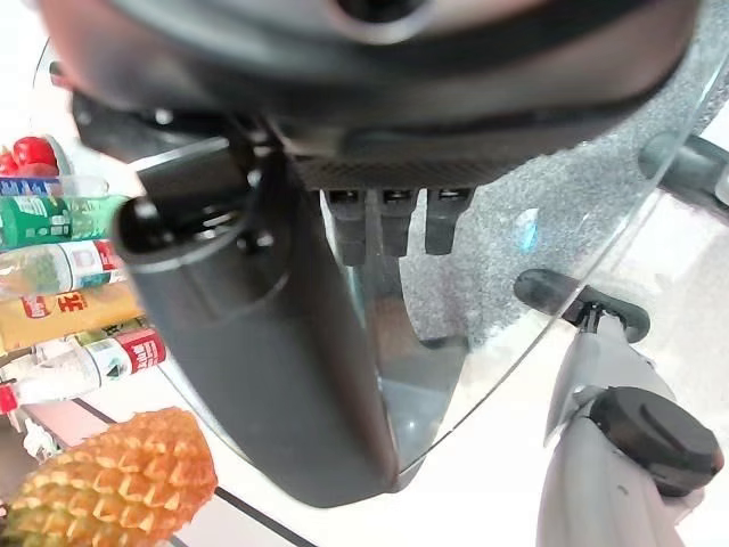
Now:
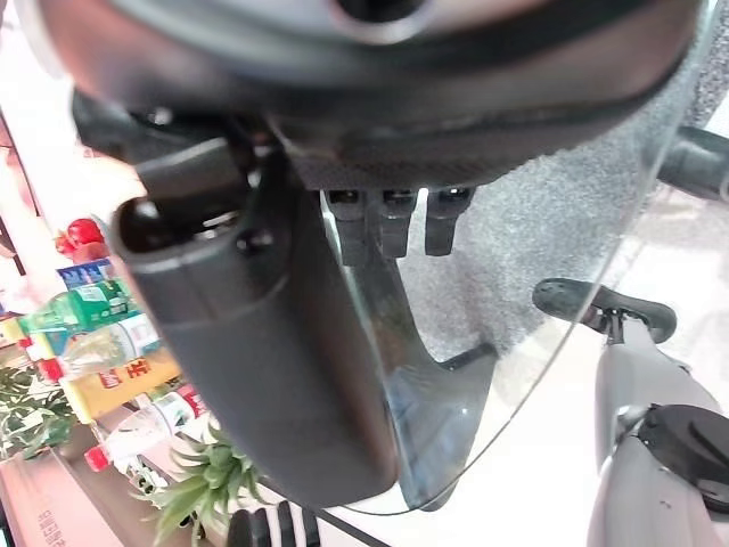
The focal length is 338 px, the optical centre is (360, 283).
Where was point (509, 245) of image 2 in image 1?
[497, 236]
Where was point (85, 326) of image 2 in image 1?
[17, 242]
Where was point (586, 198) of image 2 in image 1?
[579, 192]
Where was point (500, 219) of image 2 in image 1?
[490, 208]
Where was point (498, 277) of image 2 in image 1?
[481, 266]
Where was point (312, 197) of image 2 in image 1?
on the gripper
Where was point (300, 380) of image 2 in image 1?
on the gripper
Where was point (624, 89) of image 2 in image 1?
on the gripper
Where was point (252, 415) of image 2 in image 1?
on the gripper
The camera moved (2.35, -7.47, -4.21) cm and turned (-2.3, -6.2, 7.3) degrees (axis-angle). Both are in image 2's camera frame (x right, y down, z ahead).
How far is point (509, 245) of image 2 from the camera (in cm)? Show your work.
Same point in image 1: (497, 236)
Lens distortion: small
With the camera's turn undone = (497, 236) rotated by (2.3, 6.2, -7.3) degrees = (534, 199)
Disparity in y = 199 - 245 = -46 px
Pixels from centre = 199 - 283 = -84 px
Depth = (focal length * move down - pixels from centre * move ahead) / disparity = (338 * (-7.47) - (-84) * (-4.21)) / (-46) = (-2524.86 - 353.64) / (-46) = -2878.5 / (-46) = 62.6 cm
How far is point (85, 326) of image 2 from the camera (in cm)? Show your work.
Same point in image 1: (17, 242)
Lens distortion: small
With the camera's turn undone = (17, 242) rotated by (2.3, 6.2, -7.3) degrees = (80, 271)
Disparity in y = 271 - 326 = -55 px
Pixels from centre = 271 - 283 = -12 px
Depth = (focal length * move down - pixels from centre * move ahead) / disparity = (338 * (-7.47) - (-12) * (-4.21)) / (-55) = (-2524.86 - 50.52) / (-55) = -2575.38 / (-55) = 46.8 cm
